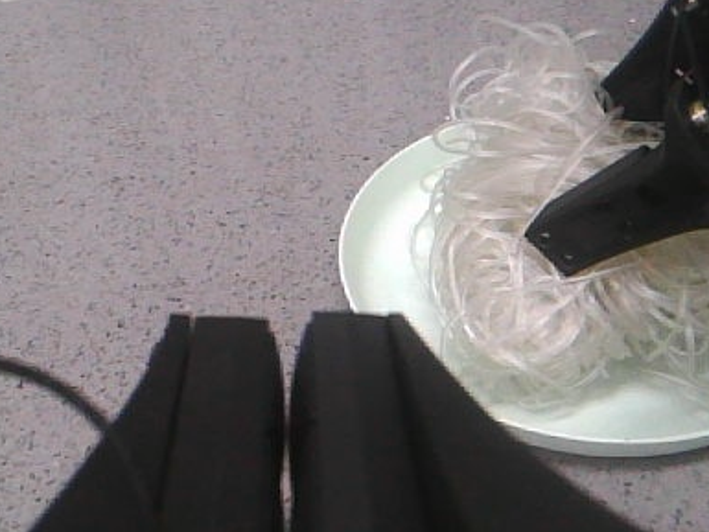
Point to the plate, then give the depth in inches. (383, 266), 14.8 inches
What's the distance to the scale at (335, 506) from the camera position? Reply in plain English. I can't spot any scale.
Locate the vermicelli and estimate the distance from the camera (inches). (523, 266), 11.7 inches
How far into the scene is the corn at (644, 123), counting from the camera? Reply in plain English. I can't spot any corn.
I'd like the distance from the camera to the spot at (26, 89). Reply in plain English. From where the picture was taken, the spot at (26, 89) is about 20.4 inches away.
